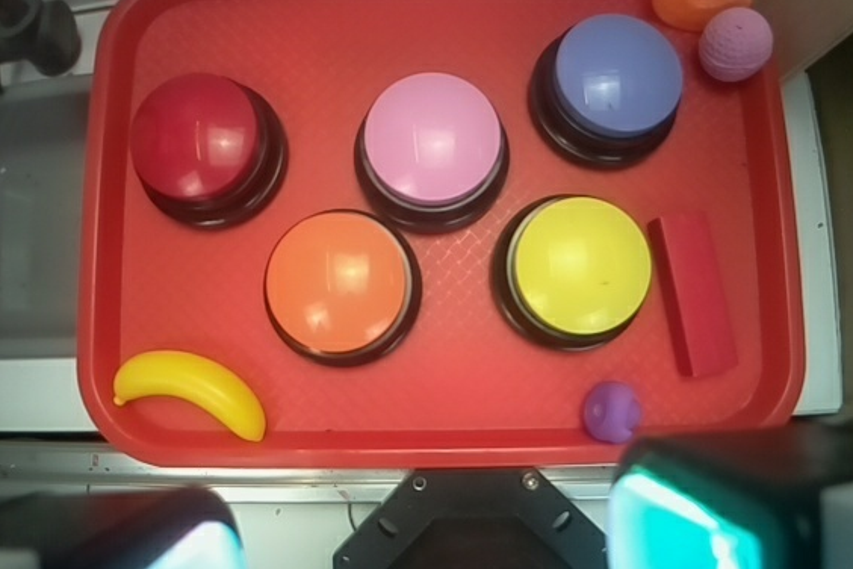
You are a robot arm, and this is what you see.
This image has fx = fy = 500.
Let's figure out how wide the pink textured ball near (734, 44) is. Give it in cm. About 4.1cm.
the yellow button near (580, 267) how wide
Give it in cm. About 7.3cm.
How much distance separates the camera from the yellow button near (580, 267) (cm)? Depth: 25.0cm.
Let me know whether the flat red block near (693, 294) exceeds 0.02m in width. yes
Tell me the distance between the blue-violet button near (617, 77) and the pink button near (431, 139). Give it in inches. Best guess: 4.1in.
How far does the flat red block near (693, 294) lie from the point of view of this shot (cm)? It's roughly 27.3cm from the lens.
